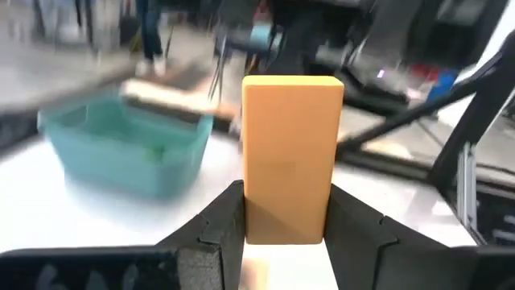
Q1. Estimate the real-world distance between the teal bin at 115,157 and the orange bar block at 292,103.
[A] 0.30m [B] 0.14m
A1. A

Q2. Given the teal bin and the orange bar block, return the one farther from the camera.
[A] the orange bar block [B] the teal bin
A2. B

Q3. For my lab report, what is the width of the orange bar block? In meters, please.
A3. 0.03m

